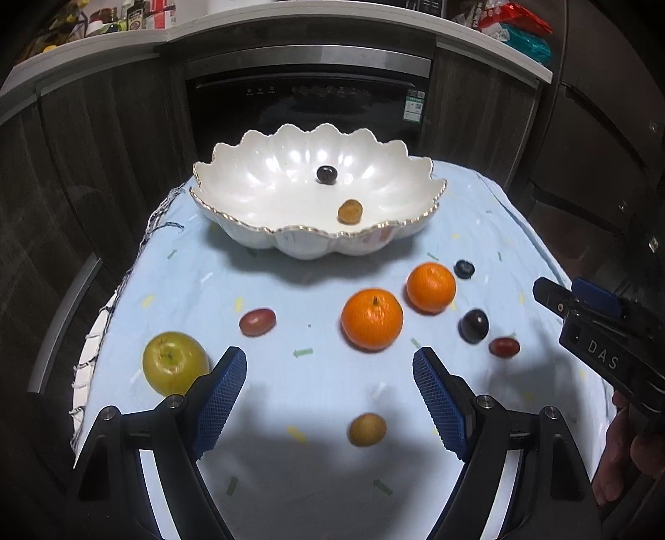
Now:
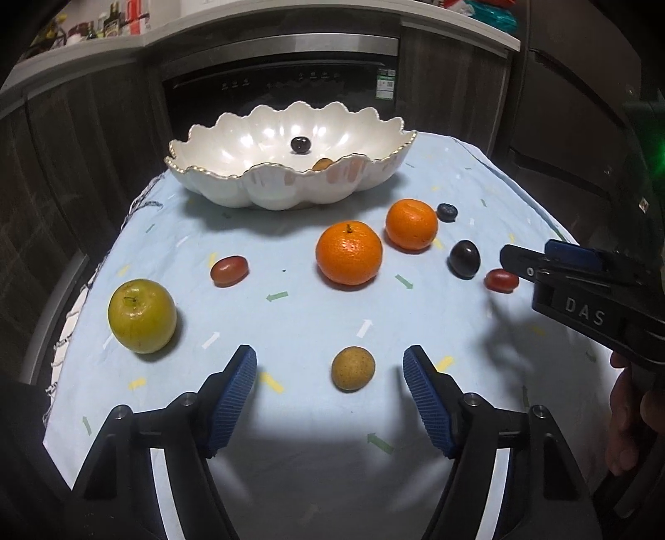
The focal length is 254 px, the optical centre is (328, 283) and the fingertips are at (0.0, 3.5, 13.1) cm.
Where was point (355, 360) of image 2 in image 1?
[370, 425]
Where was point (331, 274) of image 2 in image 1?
[354, 339]
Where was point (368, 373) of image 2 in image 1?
[379, 435]
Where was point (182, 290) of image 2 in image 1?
[210, 335]
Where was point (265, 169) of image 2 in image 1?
[299, 232]
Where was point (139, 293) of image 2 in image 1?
[174, 350]
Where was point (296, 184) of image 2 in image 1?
[327, 243]
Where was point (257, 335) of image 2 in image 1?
[283, 388]
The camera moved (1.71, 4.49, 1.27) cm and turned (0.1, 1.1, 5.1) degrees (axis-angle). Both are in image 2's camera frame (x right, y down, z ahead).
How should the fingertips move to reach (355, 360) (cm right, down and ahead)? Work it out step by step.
Match in image 1: (370, 425)
Lens distortion: too large to triangulate
Depth ≈ 12.1 cm
Right of the camera = (x - centre x) × depth / focal length = (355 - 328) × 12.1 / 254 = 1.3 cm
Down from the camera = (y - centre y) × depth / focal length = (360 - 283) × 12.1 / 254 = 3.7 cm
From the fingertips = (right, down, depth) - fingertips = (1.3, 3.7, 12.1) - (0.0, 3.5, 13.1) = (1.3, 0.2, -1.0) cm
Between the fingers? yes
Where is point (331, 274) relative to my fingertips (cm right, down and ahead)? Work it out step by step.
Match in image 1: (354, 339)
Lens distortion: small
Without the rotation = (354, 339) rotated by (-0.1, -1.1, -5.1) degrees = (354, 337)
Parallax in y = 337 - 274 = 63 px
Pixels from centre = 337 - 283 = 54 px
Depth = (focal length × move down - pixels from centre × move ahead) / parallax = (254 × 4.49 - 54 × 1.27) / 63 = (1140.46 - 68.58) / 63 = 1071.88 / 63 = 17.0 cm
Right of the camera = (x - centre x) × depth / focal length = (331 - 328) × 17.0 / 254 = 0.2 cm
Down from the camera = (y - centre y) × depth / focal length = (274 - 283) × 17.0 / 254 = -0.6 cm
From the fingertips = (right, down, depth) - fingertips = (0.2, -0.6, 17.0) - (0.0, 3.5, 13.1) = (0.2, -4.1, 3.9) cm
Between the fingers? no
